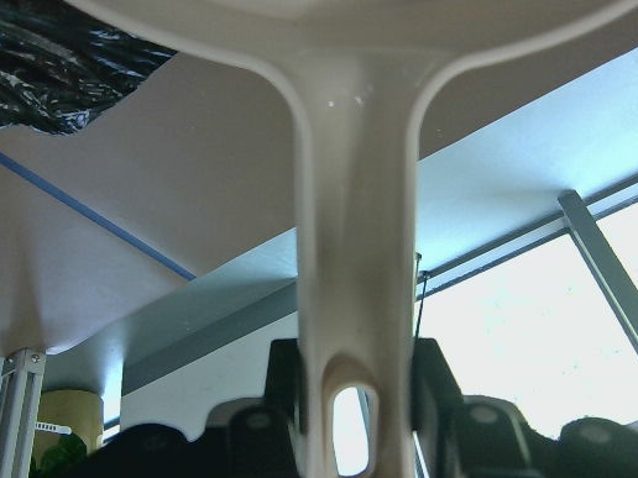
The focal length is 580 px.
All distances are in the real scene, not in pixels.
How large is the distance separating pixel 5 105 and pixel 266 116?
0.199 meters

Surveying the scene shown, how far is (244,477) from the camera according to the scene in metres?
0.086

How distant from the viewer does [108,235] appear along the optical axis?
1.687 ft

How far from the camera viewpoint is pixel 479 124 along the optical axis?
1.567 ft

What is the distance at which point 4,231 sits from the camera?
0.489 m

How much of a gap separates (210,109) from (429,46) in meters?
0.300

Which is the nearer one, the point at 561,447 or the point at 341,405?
the point at 561,447

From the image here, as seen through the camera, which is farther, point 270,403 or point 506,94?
point 506,94

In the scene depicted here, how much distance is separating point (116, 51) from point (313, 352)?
19.2 centimetres

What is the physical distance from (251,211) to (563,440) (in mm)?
431

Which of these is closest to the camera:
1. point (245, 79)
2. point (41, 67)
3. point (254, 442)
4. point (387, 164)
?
point (254, 442)

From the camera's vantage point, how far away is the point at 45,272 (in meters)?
0.539

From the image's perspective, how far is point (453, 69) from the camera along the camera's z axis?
0.469 ft

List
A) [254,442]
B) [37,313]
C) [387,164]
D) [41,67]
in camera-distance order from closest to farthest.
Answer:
[254,442] → [387,164] → [41,67] → [37,313]

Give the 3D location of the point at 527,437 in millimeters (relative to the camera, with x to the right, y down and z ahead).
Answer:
(37, 36, 105)

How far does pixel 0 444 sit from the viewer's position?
57.2cm

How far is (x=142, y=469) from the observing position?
0.096m

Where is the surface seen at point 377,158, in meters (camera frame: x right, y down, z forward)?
(0.015, -0.020, 0.143)

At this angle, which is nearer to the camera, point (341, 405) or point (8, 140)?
point (341, 405)

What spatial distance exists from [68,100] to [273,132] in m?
0.192

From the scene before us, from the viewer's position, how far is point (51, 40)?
0.852ft

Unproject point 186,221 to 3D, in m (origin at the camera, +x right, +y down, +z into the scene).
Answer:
(-0.119, -0.016, 0.516)

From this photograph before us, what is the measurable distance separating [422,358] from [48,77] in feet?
0.750
